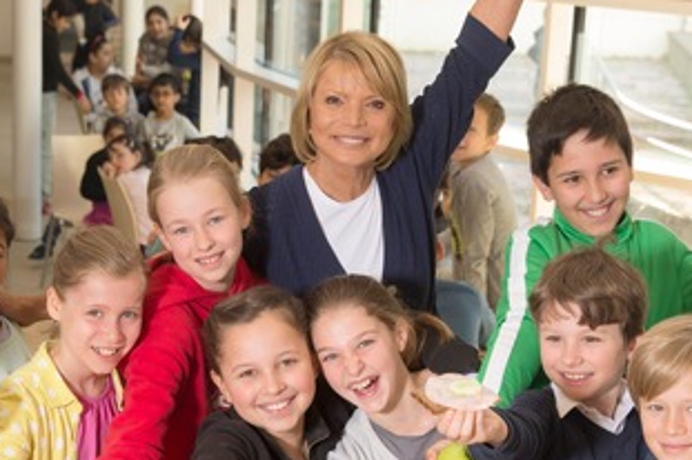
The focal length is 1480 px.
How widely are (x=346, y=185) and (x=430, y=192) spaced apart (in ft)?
0.70

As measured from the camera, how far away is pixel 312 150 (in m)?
2.97

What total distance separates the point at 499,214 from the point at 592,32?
1.51 m

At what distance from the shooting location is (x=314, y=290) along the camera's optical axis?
8.54 ft

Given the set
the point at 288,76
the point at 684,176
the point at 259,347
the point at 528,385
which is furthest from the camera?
the point at 288,76

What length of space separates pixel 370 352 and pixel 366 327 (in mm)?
42

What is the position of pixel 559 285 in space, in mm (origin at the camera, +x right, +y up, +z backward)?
(350, -92, -2453)

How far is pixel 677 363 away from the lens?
7.28 feet

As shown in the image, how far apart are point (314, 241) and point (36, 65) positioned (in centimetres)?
678

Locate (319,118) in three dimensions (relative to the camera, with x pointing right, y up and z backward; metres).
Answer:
(-0.05, 0.21, -2.86)

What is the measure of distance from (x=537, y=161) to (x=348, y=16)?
4.89m

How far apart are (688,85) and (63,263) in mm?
4345

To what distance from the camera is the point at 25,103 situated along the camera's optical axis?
30.4 feet

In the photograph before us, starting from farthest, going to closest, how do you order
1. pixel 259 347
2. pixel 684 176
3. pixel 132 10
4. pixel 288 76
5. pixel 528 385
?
1. pixel 132 10
2. pixel 288 76
3. pixel 684 176
4. pixel 528 385
5. pixel 259 347

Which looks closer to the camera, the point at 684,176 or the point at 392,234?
the point at 392,234

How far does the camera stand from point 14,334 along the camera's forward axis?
3.03 meters

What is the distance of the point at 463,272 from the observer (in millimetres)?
5502

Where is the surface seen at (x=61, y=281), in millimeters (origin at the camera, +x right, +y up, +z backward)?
(-500, -89, -2583)

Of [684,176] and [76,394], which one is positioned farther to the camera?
[684,176]

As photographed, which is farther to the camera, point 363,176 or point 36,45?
point 36,45

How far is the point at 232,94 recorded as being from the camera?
10352 mm

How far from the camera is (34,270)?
28.6ft

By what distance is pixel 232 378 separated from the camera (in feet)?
8.10
